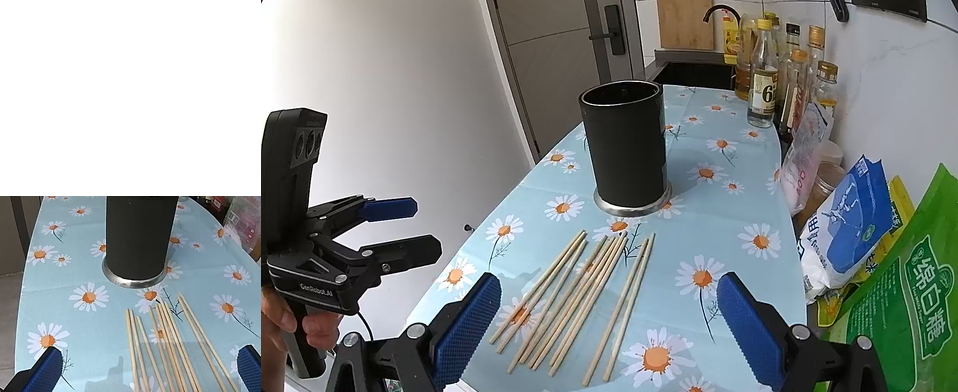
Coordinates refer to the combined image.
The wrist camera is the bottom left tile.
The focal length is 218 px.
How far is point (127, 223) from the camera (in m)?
0.288
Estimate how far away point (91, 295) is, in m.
0.341
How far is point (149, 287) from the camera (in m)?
0.370
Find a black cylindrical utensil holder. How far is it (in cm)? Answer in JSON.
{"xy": [139, 226], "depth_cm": 28.9}
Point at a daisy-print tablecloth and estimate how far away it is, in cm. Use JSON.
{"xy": [67, 249], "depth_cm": 41.4}
